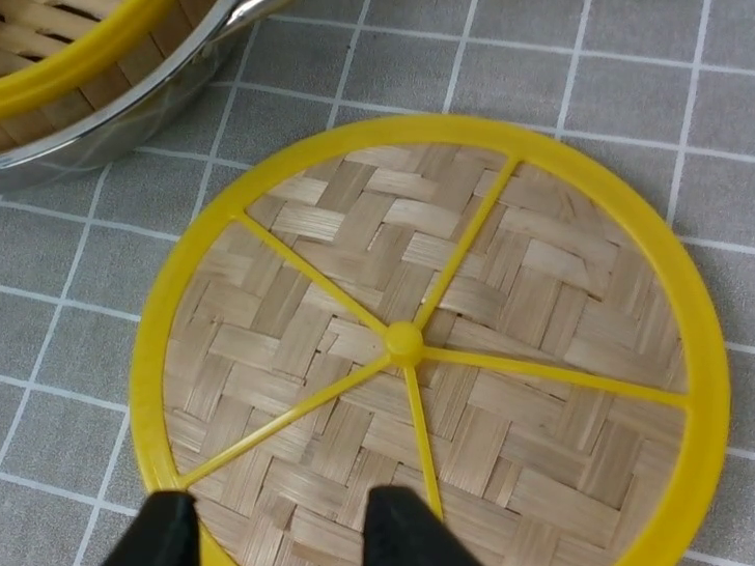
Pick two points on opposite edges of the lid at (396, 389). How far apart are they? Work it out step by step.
Actual size ≈ 22.4 cm
Edge pixels: (133, 415), (725, 358)
Apparent size = √((725 − 133)² + (415 − 358)²) = 595 px
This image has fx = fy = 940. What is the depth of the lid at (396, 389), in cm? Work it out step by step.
Depth = focal length × actual size / apparent size = 940 × 22.4 / 595 = 35.4 cm
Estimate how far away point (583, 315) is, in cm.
35.0
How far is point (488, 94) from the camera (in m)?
0.42
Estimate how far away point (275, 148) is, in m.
0.43
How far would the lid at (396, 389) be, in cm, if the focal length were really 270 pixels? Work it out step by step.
Depth = focal length × actual size / apparent size = 270 × 22.4 / 595 = 10.2 cm
